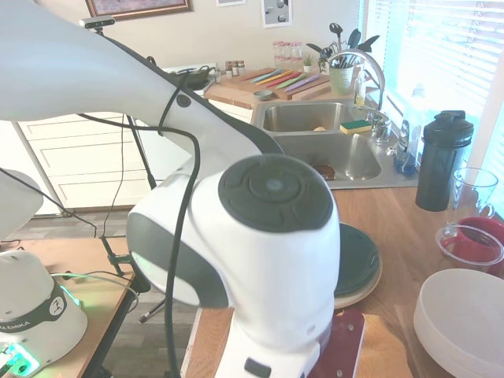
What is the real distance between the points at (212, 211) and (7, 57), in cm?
20.1
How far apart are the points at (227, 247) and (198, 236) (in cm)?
2.8
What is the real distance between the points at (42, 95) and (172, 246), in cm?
18.0
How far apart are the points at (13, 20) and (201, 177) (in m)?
0.19
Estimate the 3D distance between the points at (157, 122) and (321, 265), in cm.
23.0
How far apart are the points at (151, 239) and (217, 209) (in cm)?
6.6
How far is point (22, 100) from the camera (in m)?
0.26
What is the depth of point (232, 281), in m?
0.21
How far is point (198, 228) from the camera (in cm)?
20.5
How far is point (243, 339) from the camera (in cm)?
25.7
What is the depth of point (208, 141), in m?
0.31
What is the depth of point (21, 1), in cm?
24.8
